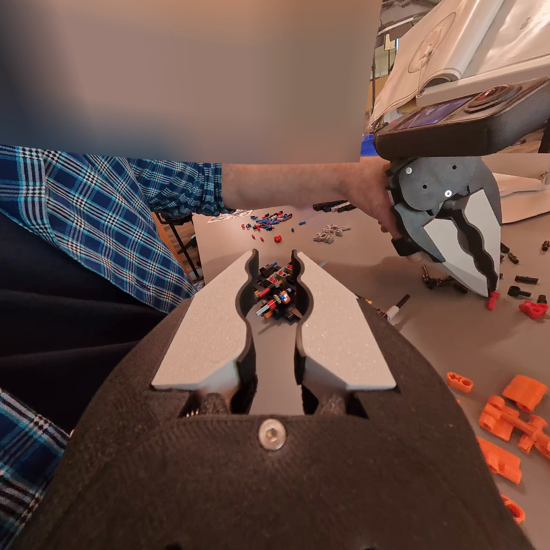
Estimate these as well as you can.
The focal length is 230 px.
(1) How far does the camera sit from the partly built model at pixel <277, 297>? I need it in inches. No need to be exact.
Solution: The depth is 11 inches.
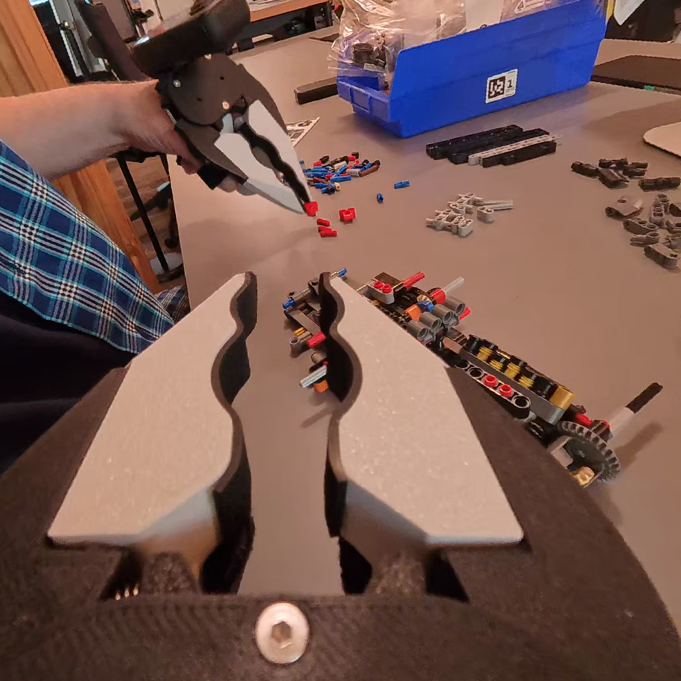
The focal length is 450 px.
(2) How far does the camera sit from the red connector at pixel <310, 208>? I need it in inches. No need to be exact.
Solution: The depth is 16 inches.
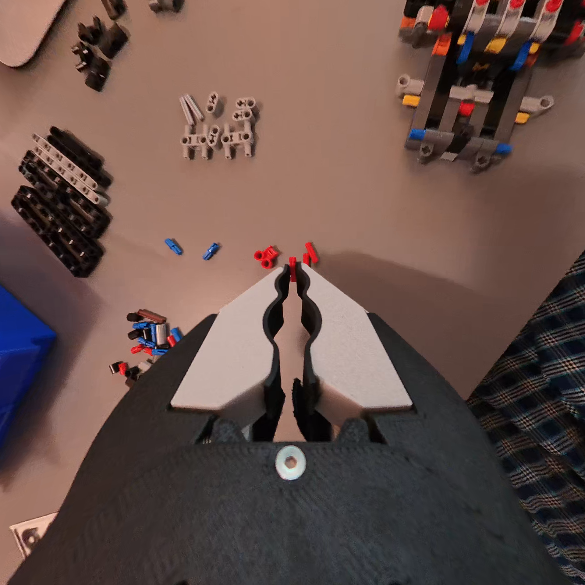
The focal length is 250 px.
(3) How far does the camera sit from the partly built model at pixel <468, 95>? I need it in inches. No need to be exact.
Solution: The depth is 6 inches.
